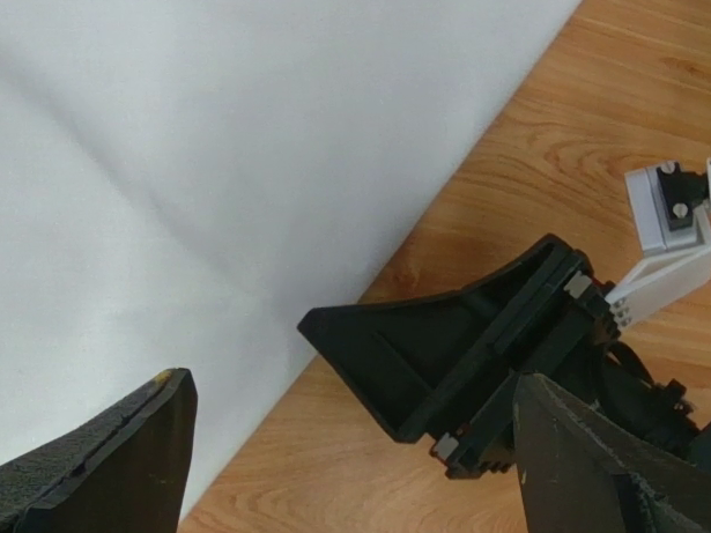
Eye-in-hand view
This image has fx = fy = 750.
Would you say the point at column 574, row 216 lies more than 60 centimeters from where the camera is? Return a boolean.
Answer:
false
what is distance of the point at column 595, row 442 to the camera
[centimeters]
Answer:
I'd estimate 10.3 centimeters.
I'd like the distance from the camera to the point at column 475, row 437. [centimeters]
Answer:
Roughly 28.8 centimeters.
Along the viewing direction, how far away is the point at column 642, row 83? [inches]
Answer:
17.0 inches, roughly.
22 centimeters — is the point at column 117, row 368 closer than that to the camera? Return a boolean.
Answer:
false
